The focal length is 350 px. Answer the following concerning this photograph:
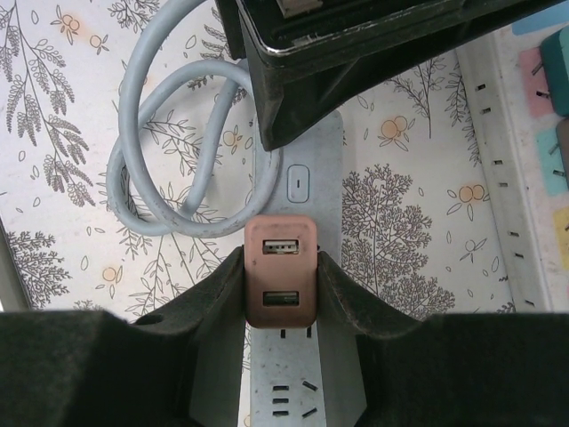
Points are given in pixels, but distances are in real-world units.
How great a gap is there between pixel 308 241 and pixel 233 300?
4.3cm

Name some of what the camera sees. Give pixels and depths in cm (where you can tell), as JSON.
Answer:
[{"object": "plug", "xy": [282, 298]}, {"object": "socket strip", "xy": [300, 182], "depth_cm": 16.6}]

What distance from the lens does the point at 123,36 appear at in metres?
0.182

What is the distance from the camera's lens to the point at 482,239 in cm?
21.3

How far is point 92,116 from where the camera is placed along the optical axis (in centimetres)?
18.4

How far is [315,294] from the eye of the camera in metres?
0.093

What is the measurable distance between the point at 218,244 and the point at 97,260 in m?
0.066

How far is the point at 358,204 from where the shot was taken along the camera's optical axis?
203 mm

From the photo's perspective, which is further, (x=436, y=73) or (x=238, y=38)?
(x=436, y=73)

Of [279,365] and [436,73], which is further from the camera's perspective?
[436,73]

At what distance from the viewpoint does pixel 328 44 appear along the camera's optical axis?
0.255 ft

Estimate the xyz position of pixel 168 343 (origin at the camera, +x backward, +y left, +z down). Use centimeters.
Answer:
(-3.3, 1.1, 1.2)

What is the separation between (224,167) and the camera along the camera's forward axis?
19.3cm

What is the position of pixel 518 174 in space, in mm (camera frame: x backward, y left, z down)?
(-181, -122, -20)

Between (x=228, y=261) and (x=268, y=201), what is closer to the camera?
(x=228, y=261)

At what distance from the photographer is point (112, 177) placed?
0.593 ft

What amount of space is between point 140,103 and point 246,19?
129mm

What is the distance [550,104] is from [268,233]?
0.165m
